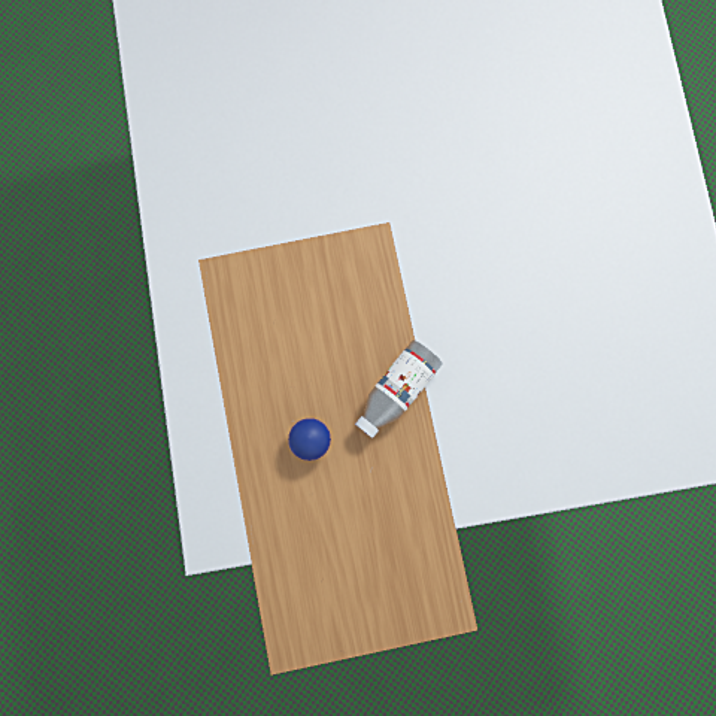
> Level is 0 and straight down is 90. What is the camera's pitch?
approximately 81 deg
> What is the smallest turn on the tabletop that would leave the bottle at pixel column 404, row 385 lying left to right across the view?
approximately 51 deg
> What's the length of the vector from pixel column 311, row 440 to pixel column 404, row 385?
approximately 14.3 cm
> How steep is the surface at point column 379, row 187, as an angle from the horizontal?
approximately 0 deg
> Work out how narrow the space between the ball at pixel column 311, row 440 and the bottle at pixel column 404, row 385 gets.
approximately 3.6 cm
